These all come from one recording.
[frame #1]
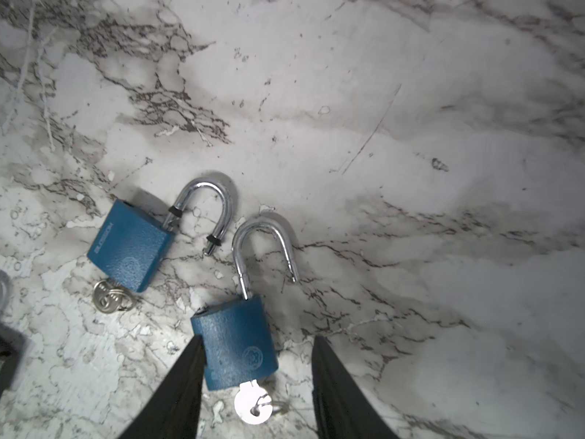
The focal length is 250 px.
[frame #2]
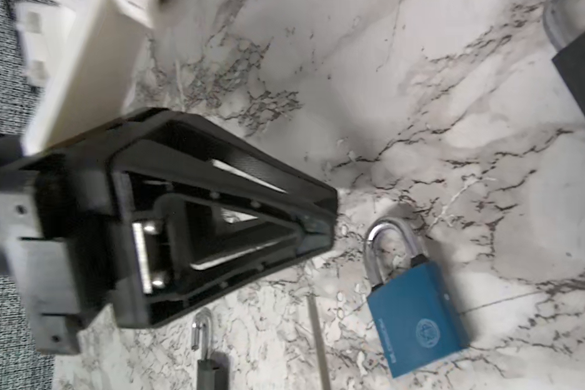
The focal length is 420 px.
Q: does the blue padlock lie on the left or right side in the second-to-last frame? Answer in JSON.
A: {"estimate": "left"}
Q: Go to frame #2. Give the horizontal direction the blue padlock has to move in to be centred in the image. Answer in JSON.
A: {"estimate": "left"}
